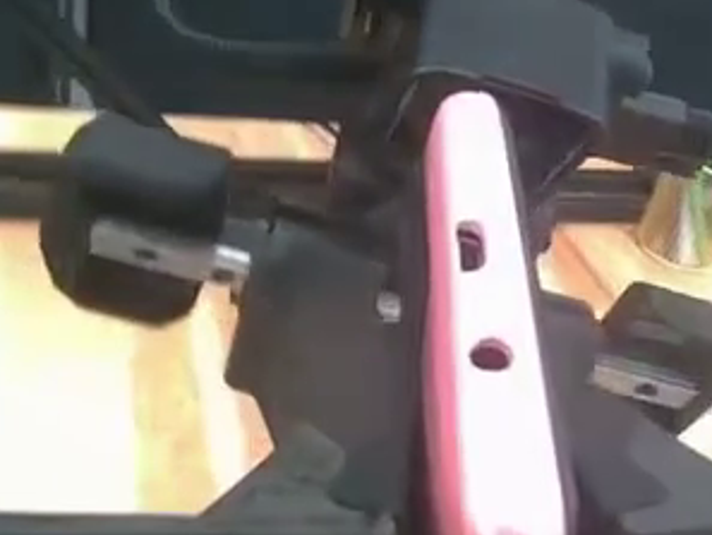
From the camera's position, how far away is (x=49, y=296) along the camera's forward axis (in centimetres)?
52.3

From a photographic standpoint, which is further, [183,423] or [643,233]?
[643,233]

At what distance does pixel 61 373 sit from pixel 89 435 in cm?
5.3

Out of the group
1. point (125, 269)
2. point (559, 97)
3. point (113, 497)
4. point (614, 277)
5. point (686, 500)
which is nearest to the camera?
point (686, 500)

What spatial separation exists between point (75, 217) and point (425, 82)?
9.1 centimetres

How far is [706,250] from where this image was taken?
2.371 ft

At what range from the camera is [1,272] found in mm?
531

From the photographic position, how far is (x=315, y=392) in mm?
183

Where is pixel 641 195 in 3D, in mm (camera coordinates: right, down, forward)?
(293, -74, 792)

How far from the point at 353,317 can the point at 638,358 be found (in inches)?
3.43

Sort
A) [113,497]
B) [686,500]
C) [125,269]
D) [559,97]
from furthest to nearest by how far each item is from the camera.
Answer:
[113,497] → [125,269] → [559,97] → [686,500]

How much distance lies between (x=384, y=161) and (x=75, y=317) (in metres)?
0.372

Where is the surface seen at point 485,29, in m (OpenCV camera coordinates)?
(0.029, -0.053, 0.169)

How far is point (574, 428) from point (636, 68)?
12.7cm

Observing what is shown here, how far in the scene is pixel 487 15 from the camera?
0.171 m

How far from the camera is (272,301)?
0.194 m

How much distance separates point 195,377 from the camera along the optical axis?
490 mm

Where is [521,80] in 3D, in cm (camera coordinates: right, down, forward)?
(3.5, -4.0, 16.4)

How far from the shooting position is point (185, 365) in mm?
498

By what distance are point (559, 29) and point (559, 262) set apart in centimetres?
54.2

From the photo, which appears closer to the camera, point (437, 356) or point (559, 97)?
point (437, 356)

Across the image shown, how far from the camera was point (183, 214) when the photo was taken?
189mm
